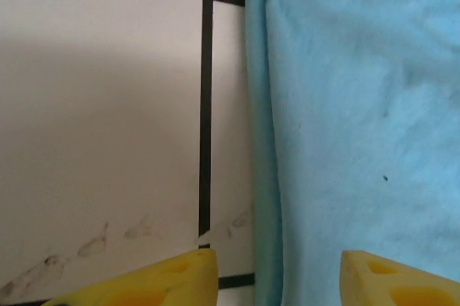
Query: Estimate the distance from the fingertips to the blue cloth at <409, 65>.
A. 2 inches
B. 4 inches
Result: B
